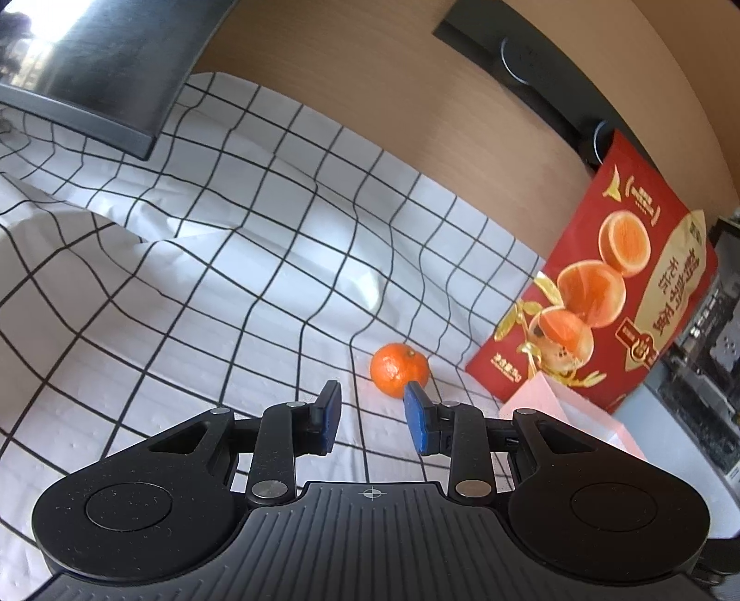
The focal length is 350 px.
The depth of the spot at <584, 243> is 32.1 cm.
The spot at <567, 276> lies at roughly 33.7 cm from the camera.
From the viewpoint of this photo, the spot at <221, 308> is 24.9 cm away.
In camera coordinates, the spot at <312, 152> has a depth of 32.3 cm.
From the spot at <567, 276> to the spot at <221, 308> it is 34.4 cm.
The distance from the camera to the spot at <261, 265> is 26.5 cm.
